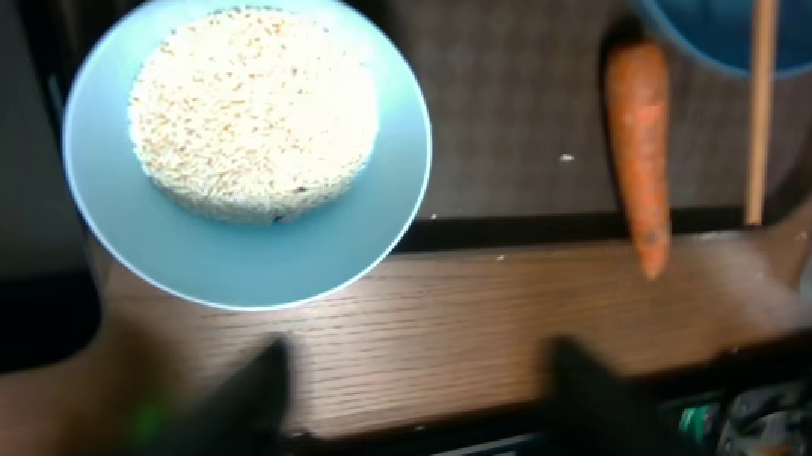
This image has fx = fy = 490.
From this photo, how wide is the carrot at column 636, row 73?
Answer:
~24 millimetres
What is the depth value of the carrot at column 636, row 73?
Answer:
~227 millimetres
